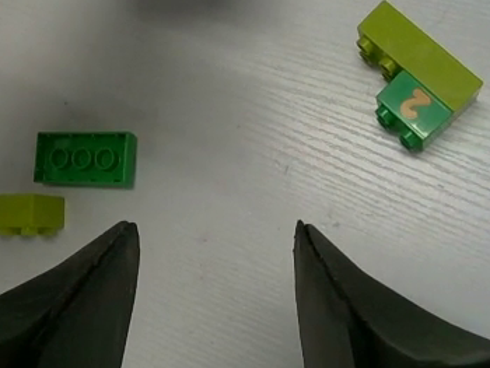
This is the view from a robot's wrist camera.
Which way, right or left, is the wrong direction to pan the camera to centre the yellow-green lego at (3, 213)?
right

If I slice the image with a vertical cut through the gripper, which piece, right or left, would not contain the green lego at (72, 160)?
right

